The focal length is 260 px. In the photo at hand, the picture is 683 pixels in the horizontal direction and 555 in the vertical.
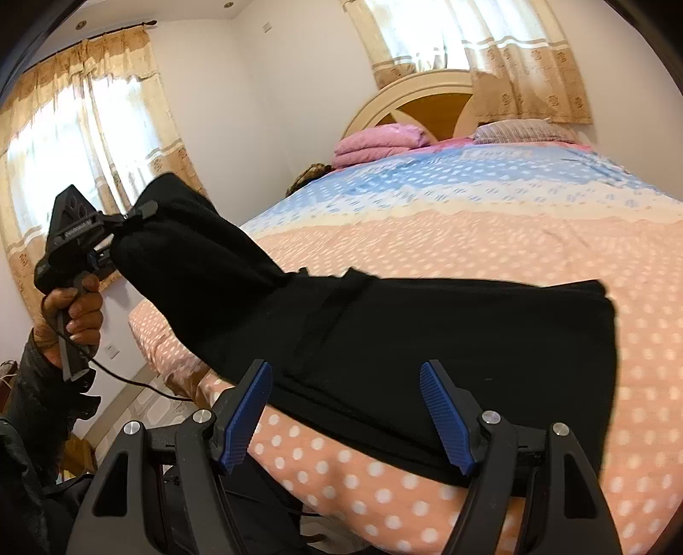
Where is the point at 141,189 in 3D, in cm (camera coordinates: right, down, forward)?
(-131.0, -67.5, 122.5)

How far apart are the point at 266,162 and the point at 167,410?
83.33 inches

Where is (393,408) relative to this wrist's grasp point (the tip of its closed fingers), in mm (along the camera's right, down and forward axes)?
(30, 35, 22)

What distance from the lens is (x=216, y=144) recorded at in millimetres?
1677

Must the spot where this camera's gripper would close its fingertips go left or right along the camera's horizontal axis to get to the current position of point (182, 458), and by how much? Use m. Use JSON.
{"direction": "left", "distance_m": 0.044}

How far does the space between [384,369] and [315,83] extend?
241.9cm

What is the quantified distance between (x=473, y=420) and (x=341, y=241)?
41.8 cm

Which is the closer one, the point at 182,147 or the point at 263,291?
the point at 263,291

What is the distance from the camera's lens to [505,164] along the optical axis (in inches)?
24.67

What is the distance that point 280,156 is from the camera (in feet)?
7.37

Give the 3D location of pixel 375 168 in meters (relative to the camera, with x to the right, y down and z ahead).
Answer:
(0.149, -0.588, 1.126)

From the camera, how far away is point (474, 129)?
1.37m

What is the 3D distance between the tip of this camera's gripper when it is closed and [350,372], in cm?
6.1

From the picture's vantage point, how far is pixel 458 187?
1.740 feet

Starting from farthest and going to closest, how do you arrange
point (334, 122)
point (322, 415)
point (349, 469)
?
point (334, 122), point (322, 415), point (349, 469)

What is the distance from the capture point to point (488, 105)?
1.19 metres

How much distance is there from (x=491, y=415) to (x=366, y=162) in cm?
166.2

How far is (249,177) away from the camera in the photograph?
1.99 m

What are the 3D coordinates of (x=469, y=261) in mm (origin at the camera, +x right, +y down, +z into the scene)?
(132, -35, 252)

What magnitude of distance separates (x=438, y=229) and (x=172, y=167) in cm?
186.0

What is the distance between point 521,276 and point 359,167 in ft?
4.47

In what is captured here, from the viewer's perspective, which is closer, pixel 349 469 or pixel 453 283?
pixel 349 469

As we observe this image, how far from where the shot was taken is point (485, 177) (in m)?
0.55

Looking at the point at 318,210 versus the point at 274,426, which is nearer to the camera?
the point at 274,426

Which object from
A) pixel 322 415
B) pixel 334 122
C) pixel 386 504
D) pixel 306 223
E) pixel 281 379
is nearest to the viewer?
pixel 386 504

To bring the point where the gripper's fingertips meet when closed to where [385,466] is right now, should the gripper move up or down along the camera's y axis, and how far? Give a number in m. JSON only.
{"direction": "down", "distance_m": 0.069}

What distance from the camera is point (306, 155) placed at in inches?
87.14
